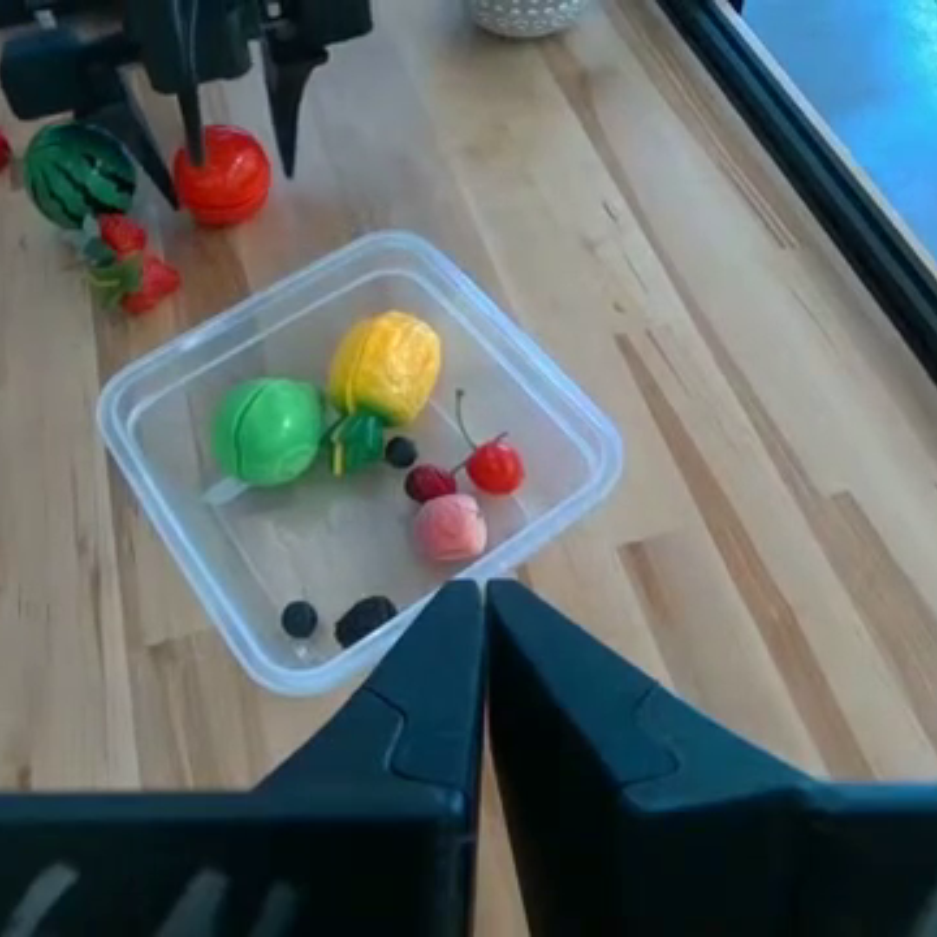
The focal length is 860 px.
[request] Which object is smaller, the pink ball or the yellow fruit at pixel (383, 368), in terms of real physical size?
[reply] pink ball
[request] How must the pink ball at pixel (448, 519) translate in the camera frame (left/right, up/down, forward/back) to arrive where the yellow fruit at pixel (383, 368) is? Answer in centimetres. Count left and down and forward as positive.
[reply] +2.9, -6.8, +1.7
